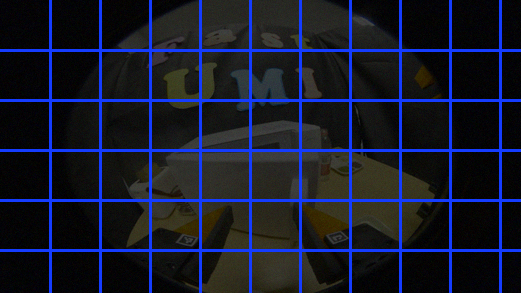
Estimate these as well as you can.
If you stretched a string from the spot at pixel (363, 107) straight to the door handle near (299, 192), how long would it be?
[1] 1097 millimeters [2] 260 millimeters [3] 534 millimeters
[1] 1097 millimeters
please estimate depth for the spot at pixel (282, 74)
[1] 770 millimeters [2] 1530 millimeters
[1] 770 millimeters
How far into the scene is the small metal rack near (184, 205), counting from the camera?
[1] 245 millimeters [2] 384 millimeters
[2] 384 millimeters
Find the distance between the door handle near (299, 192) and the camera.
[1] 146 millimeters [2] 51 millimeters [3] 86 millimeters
[1] 146 millimeters
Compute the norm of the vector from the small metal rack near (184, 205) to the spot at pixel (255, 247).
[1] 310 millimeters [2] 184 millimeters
[1] 310 millimeters
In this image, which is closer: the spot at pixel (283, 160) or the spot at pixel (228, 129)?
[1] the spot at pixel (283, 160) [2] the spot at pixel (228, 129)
[1] the spot at pixel (283, 160)
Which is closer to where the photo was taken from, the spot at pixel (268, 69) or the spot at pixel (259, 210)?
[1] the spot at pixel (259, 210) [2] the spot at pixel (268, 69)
[1] the spot at pixel (259, 210)
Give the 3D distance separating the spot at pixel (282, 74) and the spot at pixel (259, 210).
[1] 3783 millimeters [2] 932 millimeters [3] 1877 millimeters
[2] 932 millimeters
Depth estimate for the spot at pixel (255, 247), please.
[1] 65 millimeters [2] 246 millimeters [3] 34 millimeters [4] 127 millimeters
[2] 246 millimeters
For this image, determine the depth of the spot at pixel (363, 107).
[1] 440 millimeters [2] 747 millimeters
[2] 747 millimeters
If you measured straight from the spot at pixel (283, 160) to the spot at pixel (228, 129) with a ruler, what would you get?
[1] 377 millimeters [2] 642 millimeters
[2] 642 millimeters
